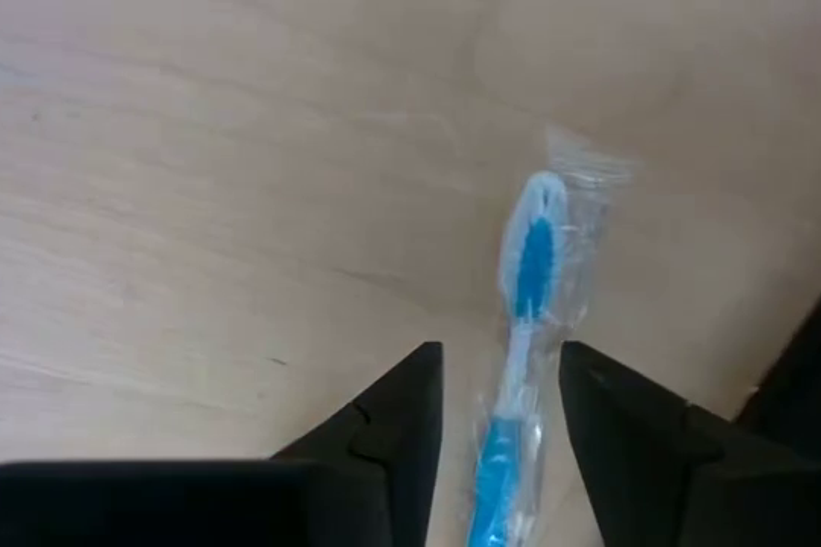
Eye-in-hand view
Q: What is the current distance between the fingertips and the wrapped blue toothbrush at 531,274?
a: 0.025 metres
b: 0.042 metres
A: a
